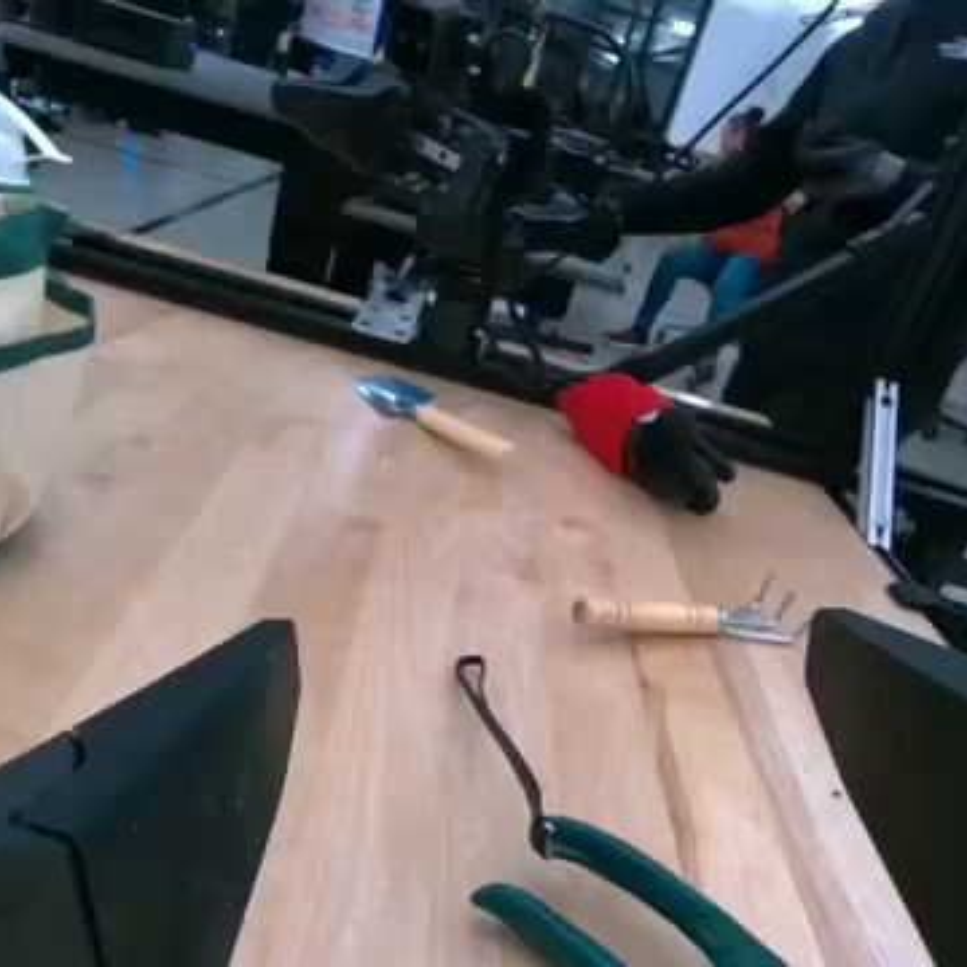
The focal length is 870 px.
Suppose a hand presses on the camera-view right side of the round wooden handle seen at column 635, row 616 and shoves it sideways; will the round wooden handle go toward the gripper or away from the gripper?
toward the gripper
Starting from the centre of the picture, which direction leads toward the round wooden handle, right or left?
right
